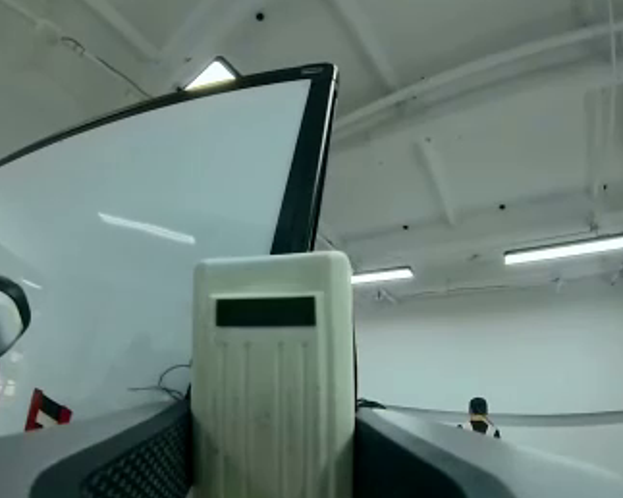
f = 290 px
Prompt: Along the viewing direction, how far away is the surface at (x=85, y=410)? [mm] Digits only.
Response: 127

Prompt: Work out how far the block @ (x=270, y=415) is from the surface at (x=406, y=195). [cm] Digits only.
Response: 310.7

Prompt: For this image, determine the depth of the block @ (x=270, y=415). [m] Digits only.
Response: 0.077

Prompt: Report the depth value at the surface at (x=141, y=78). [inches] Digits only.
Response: 89.5

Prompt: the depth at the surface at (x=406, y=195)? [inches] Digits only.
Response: 116.7

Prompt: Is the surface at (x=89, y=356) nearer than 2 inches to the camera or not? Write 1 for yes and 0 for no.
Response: 0

